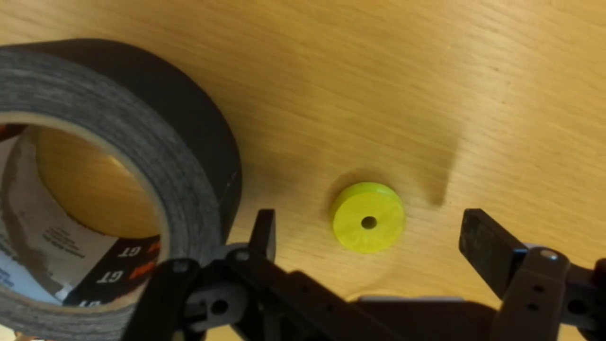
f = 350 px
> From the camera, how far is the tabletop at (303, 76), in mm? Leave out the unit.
150
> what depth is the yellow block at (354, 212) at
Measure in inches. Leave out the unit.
6.5
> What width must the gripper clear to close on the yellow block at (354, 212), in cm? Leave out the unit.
3.5
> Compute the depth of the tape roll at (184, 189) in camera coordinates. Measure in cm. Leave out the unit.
11.8
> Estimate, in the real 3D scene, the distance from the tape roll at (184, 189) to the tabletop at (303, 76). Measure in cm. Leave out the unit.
7.0
